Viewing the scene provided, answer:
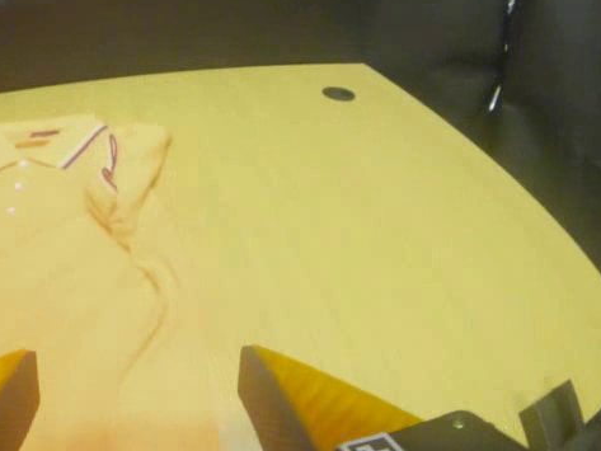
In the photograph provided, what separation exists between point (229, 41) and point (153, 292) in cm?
51.8

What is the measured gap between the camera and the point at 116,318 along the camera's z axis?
0.858ft

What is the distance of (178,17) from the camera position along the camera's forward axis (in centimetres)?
54.2

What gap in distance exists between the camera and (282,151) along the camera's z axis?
46.6 cm

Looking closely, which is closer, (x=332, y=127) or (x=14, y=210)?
(x=14, y=210)

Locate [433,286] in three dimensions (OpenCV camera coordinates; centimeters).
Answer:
(12.3, 6.1, 34.8)

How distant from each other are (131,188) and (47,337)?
0.584 feet

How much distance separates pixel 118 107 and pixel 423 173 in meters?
0.418

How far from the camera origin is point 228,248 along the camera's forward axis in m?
0.339

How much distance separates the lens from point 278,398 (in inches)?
4.69

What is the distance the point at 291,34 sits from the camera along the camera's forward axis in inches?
25.48

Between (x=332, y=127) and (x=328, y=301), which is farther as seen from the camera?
(x=332, y=127)

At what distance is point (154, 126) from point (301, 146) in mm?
177

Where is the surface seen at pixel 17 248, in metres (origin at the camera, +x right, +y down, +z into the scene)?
(-0.233, 0.027, 0.280)

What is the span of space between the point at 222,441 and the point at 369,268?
0.196 m

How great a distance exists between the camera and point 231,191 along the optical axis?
397 millimetres

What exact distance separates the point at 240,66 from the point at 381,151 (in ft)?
1.071

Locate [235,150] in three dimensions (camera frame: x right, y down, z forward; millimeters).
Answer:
(-72, -96, 453)

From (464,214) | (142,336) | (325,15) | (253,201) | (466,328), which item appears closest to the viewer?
(142,336)

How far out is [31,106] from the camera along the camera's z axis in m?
0.476

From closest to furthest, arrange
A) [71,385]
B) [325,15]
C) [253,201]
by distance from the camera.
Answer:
[71,385] → [253,201] → [325,15]

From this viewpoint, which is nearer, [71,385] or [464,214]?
[71,385]

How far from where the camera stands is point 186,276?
1.005 ft
